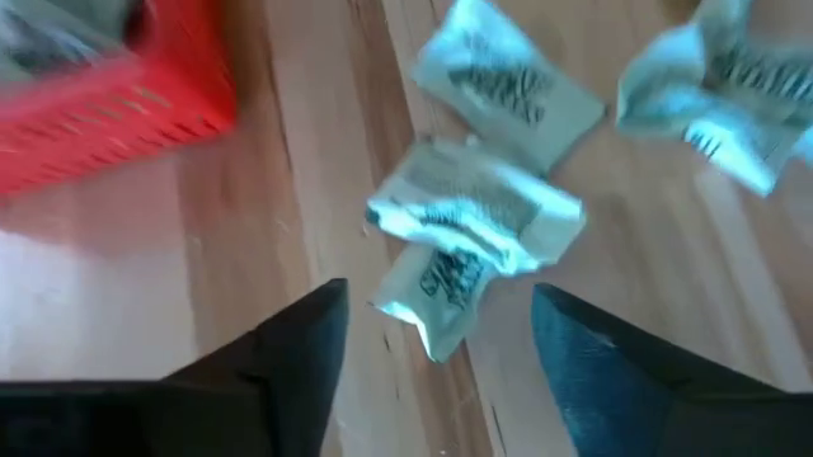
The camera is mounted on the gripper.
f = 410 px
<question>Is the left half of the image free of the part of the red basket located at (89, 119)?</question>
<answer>no</answer>
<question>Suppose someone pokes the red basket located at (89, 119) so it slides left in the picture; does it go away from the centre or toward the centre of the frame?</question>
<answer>away from the centre</answer>
